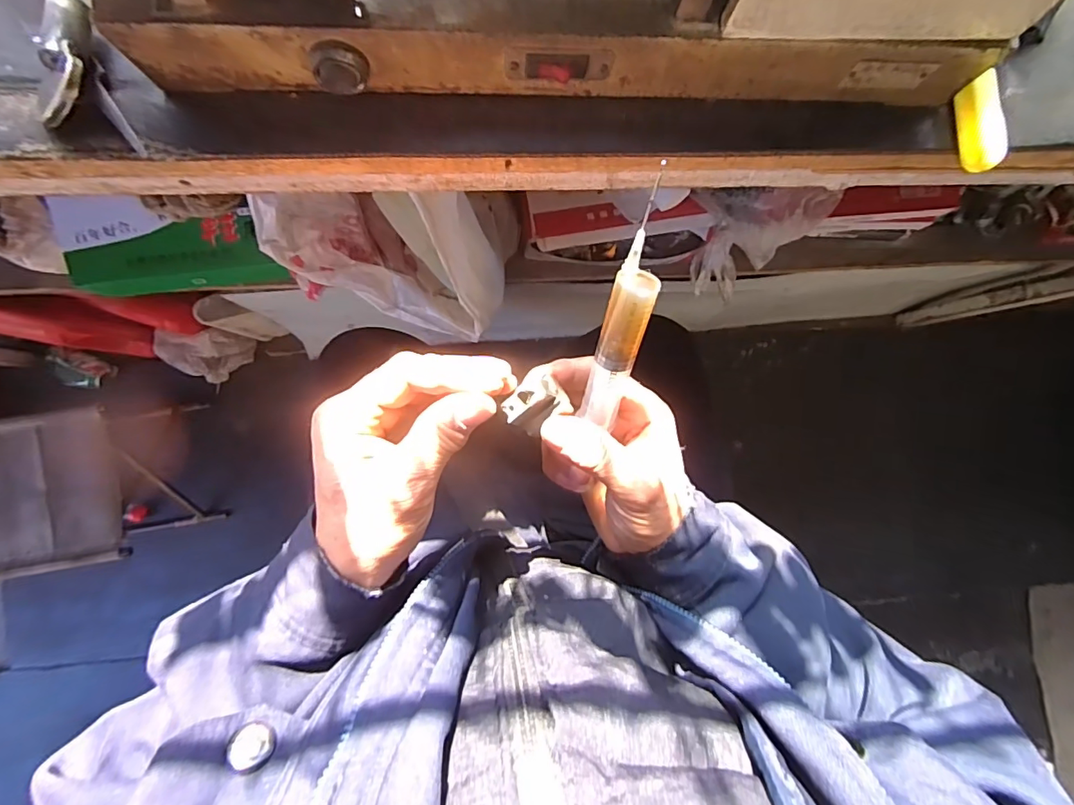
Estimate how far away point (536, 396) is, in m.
0.264
